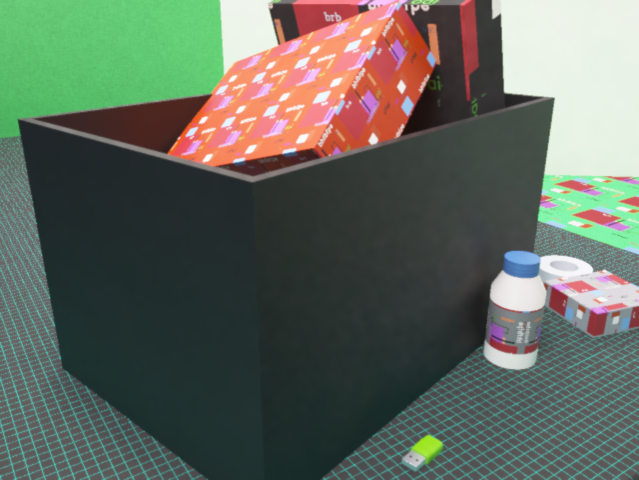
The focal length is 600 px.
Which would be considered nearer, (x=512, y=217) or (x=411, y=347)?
(x=411, y=347)

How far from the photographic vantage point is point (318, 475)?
407 mm

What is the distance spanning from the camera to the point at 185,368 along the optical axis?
0.39m

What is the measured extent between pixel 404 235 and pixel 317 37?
0.656 ft

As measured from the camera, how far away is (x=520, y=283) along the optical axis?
0.51m

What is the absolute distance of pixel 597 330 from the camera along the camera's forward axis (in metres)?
0.58

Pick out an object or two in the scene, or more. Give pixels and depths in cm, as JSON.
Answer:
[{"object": "bottle", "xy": [515, 312], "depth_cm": 51.5}, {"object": "box", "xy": [314, 96], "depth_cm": 43.7}, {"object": "USB stick", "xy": [422, 453], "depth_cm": 42.2}]

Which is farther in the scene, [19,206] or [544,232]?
[19,206]

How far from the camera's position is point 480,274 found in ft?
1.74

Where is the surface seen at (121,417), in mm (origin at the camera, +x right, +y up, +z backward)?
(-155, -139, -472)

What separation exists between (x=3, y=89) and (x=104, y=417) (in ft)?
3.98

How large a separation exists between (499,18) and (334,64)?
0.496 feet

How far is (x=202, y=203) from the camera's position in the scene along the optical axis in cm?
32.7

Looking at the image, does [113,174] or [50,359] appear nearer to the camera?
[113,174]

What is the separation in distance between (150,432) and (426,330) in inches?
8.85

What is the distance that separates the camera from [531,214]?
58.7 cm

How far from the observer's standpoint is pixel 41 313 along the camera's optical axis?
0.63 m

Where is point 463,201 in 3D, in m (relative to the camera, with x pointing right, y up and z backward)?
(0.113, 0.030, -0.471)
